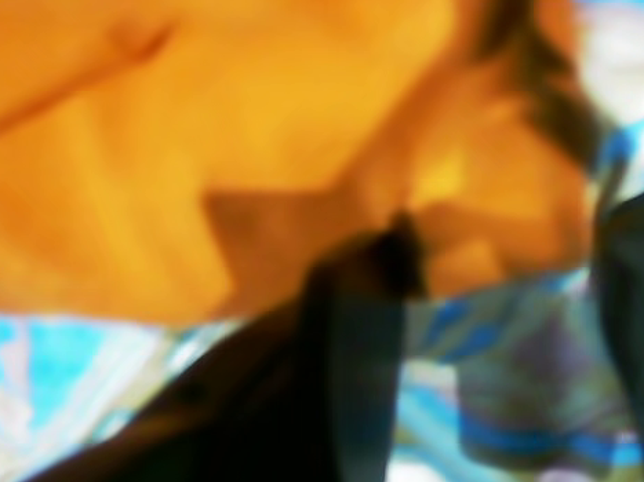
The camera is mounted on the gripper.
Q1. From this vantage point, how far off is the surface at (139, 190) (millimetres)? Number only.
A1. 132

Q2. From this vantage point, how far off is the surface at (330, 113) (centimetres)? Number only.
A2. 11.5

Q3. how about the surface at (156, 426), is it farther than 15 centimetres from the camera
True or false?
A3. false

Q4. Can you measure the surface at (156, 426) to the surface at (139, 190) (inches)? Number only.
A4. 2.4

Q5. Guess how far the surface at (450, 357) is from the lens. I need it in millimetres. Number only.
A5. 137

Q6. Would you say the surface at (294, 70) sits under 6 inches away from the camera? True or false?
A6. true

